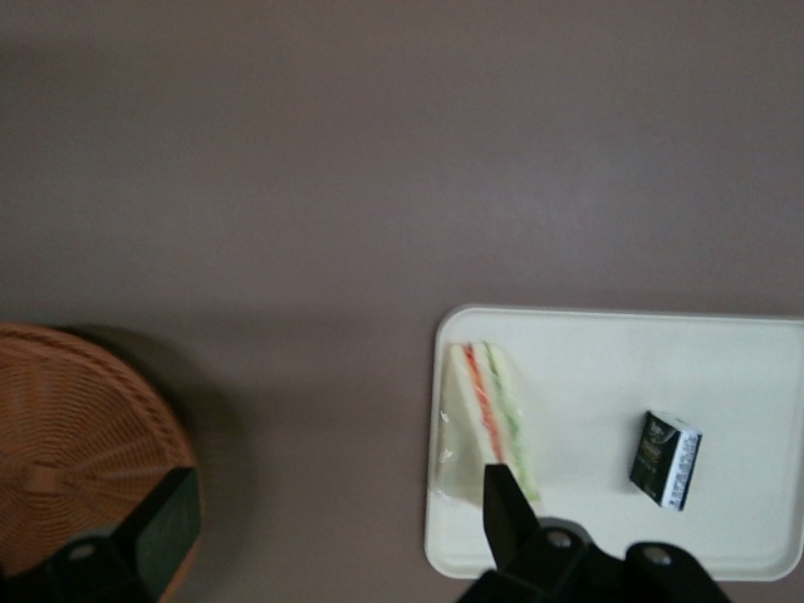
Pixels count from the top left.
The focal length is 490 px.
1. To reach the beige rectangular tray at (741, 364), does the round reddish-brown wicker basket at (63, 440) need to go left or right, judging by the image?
right
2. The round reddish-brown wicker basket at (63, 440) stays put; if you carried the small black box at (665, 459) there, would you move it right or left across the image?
left
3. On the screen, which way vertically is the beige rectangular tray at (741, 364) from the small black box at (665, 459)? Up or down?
up
